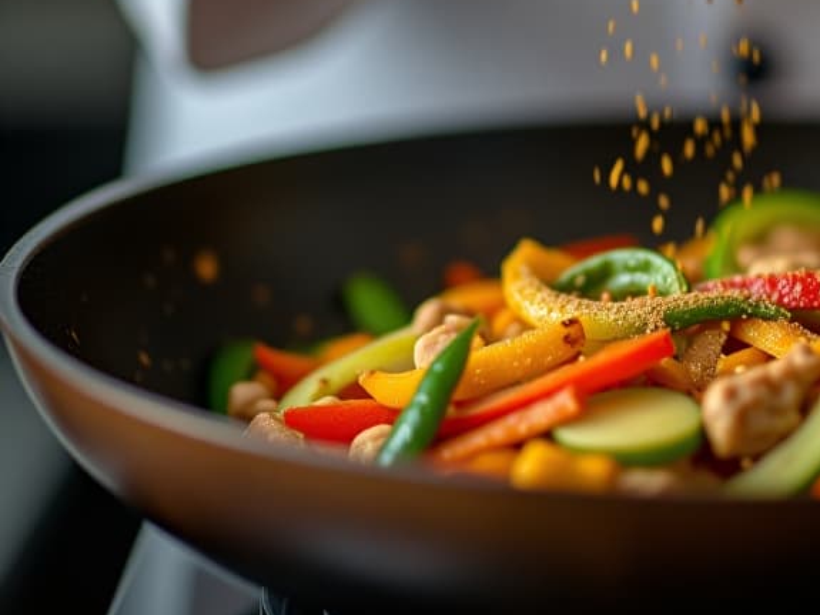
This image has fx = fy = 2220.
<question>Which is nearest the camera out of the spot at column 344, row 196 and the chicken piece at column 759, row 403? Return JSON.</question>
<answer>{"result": "chicken piece at column 759, row 403"}</answer>
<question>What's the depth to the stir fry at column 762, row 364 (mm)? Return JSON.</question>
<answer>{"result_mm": 483}</answer>
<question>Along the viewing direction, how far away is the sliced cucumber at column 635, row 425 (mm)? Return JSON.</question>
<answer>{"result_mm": 441}</answer>
